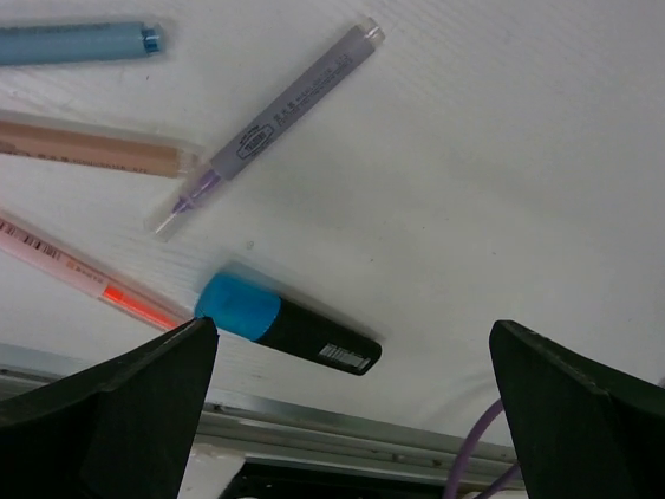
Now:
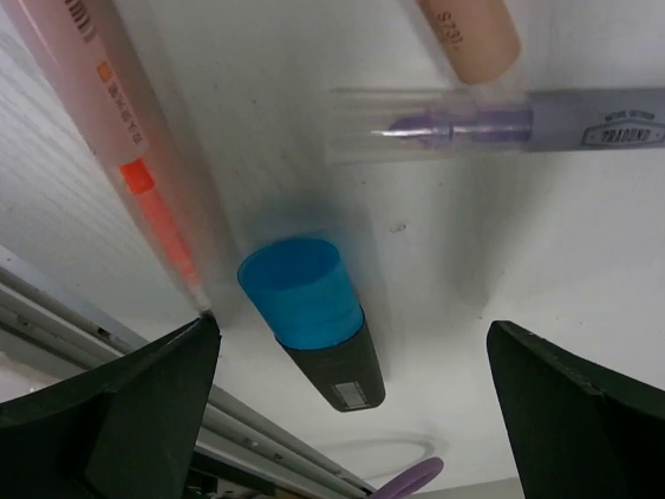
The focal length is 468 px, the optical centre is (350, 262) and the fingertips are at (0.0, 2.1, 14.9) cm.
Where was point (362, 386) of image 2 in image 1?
[339, 345]
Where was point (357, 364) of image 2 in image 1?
[310, 331]
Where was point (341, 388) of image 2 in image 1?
[327, 353]
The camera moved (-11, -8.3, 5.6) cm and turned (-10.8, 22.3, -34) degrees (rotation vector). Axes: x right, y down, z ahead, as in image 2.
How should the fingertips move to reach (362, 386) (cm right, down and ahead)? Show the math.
In image 1: (339, 345)
Lens distortion: small
Without the rotation = (339, 345) rotated by (10.8, -22.3, 34) degrees = (134, 185)
Shift in x = 134 - 362 = -228 px
Pixels from centre = 134 - 350 = -216 px
Depth = (focal length * move right - pixels from centre * move ahead) / shift = (468 * (-11) - (-216) * 5.6) / (-228) = (-5148 - (-1209.6)) / (-228) = -3938.4 / (-228) = 17.3 cm
Right of the camera = (x - centre x) * depth / focal length = (362 - 350) * 17.3 / 468 = 0.4 cm
Down from the camera = (y - centre y) * depth / focal length = (386 - 262) * 17.3 / 468 = 4.6 cm
Offset = (right, down, depth) - fingertips = (0.4, 4.6, 17.3) - (0.0, 2.1, 14.9) = (0.4, 2.5, 2.4) cm
Would the fingertips close on that exact spot? no
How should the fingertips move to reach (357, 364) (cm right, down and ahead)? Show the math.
In image 1: (310, 331)
Lens distortion: small
Without the rotation = (310, 331) rotated by (10.8, -22.3, 34) degrees = (111, 153)
Shift in x = 111 - 357 = -246 px
Pixels from centre = 111 - 350 = -239 px
Depth = (focal length * move right - pixels from centre * move ahead) / shift = (468 * (-11) - (-239) * 5.6) / (-246) = (-5148 - (-1338.4)) / (-246) = -3809.6 / (-246) = 15.5 cm
Right of the camera = (x - centre x) * depth / focal length = (357 - 350) * 15.5 / 468 = 0.2 cm
Down from the camera = (y - centre y) * depth / focal length = (364 - 262) * 15.5 / 468 = 3.4 cm
Offset = (right, down, depth) - fingertips = (0.2, 3.4, 15.5) - (0.0, 2.1, 14.9) = (0.2, 1.3, 0.6) cm
Would the fingertips close on that exact spot? maybe
